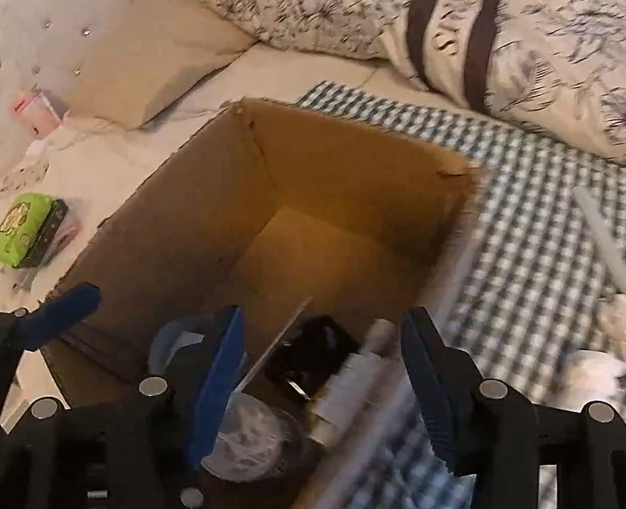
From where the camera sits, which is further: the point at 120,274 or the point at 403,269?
the point at 403,269

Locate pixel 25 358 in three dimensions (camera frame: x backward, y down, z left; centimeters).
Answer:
(-41.1, 15.4, 39.5)

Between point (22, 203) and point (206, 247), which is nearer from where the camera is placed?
point (206, 247)

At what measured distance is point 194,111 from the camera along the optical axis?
0.634m

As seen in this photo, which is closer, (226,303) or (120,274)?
(120,274)

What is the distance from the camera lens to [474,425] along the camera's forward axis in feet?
0.220

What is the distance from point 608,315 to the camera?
0.251 meters

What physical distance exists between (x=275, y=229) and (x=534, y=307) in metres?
0.271

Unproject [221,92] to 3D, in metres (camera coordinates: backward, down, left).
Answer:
(-0.650, -0.294, 0.171)

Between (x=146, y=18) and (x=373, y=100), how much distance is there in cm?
60.1

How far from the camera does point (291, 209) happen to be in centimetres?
42.0

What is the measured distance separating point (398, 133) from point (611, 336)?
0.246 m

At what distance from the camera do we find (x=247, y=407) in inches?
8.97

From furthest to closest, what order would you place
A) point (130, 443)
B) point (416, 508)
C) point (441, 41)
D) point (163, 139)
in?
point (163, 139) → point (441, 41) → point (416, 508) → point (130, 443)

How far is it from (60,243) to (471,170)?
1.875ft

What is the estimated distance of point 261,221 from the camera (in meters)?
0.409

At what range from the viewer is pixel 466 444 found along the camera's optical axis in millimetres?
62

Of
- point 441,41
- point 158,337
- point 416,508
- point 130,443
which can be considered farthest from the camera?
point 441,41

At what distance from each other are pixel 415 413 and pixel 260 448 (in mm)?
133

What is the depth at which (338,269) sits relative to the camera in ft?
1.211

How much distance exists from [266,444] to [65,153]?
30.33 inches

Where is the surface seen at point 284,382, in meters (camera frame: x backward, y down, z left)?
(-0.297, 0.103, 0.023)

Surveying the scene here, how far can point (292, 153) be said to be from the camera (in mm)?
336
